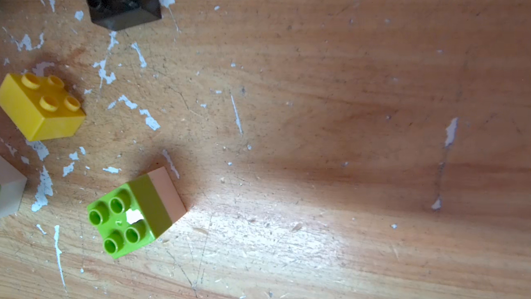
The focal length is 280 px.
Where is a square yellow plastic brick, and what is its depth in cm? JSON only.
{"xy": [40, 106], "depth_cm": 15.8}
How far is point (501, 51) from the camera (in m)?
0.119
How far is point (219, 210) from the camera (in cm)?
17.2
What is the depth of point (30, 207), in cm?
21.8
